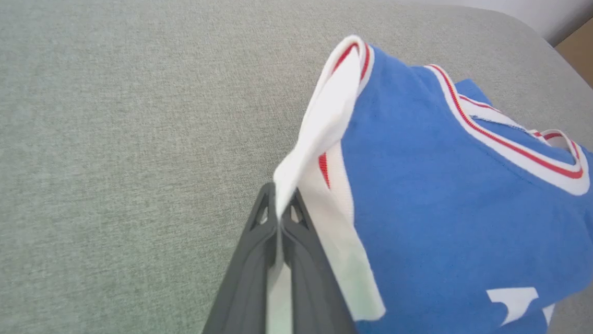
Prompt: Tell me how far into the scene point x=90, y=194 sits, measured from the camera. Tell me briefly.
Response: In this image, the depth of point x=90, y=194 is roughly 0.129 meters.

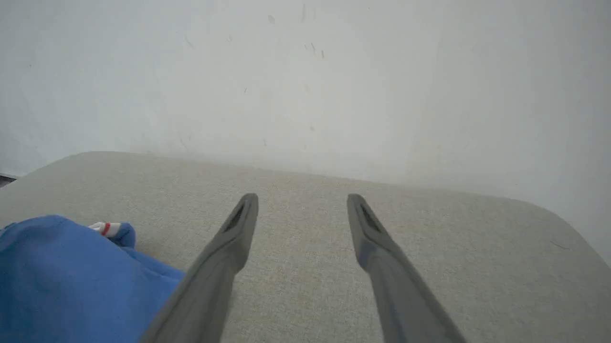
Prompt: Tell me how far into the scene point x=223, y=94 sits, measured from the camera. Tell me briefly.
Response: In this image, the depth of point x=223, y=94 is roughly 0.563 meters.

